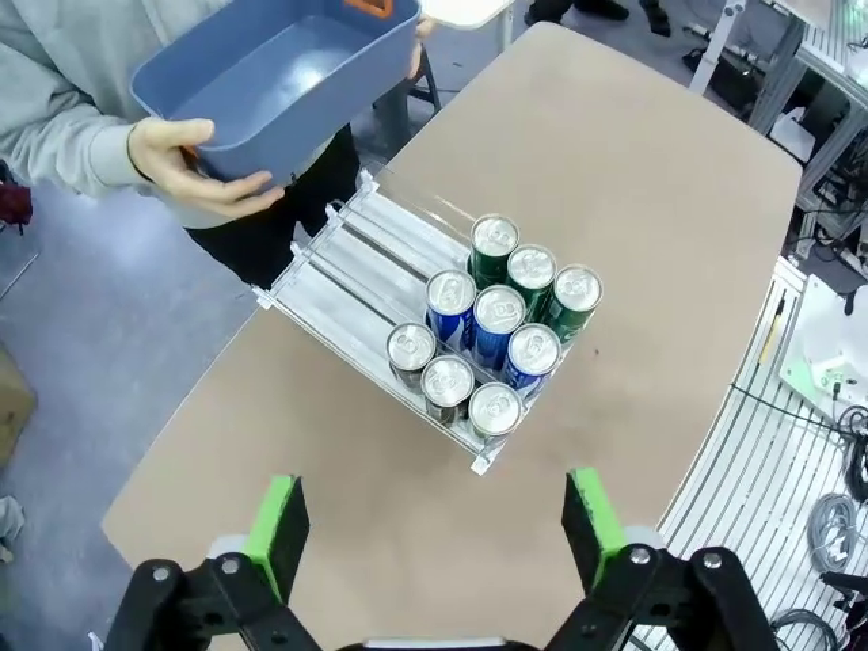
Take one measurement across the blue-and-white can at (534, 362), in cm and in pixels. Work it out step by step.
True size: about 4.9 cm
Edges: (509, 346), (551, 372)
Size in the image = sqrt((551 - 509)^2 + (372 - 346)^2) = 49 px
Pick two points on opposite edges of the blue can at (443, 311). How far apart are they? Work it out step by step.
True size: about 4.5 cm
Edges: (427, 311), (472, 311)
Size in the image = 472 - 427 = 45 px
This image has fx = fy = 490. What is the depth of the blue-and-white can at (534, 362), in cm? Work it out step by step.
Depth = focal length * true size / size in the image = 490 * 4.9 / 49 = 49.0 cm
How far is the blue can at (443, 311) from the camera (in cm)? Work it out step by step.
Depth = focal length * true size / size in the image = 490 * 4.5 / 45 = 49.0 cm
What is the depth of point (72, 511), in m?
1.38
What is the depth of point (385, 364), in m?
0.61
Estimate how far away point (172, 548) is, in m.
0.54
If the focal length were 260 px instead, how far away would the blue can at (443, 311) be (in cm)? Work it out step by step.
Depth = focal length * true size / size in the image = 260 * 4.5 / 45 = 26.0 cm
